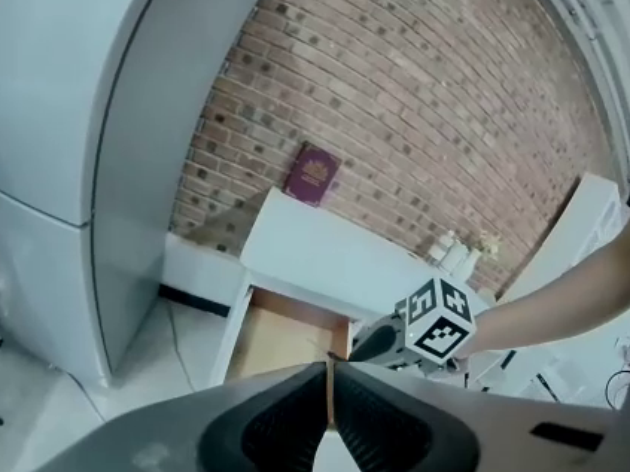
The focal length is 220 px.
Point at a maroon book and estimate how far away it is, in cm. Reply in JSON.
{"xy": [315, 168], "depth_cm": 83.8}
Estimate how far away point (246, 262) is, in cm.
38.5
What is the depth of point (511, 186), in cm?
105.0
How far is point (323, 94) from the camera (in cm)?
74.6
